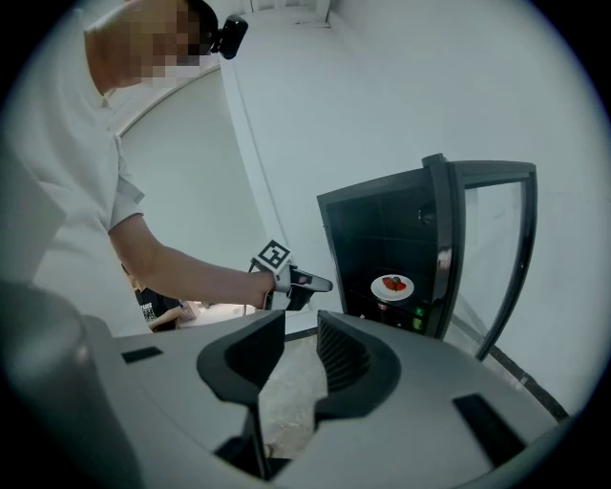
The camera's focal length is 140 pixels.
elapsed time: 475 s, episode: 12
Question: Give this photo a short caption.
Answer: Gripper view of an open dark cabinet

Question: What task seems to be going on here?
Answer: Putting in or taking out a plate

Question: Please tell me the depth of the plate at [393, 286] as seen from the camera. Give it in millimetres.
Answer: 466

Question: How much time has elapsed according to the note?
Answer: The elapsed time is 475 s.

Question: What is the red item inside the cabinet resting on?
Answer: A white plate

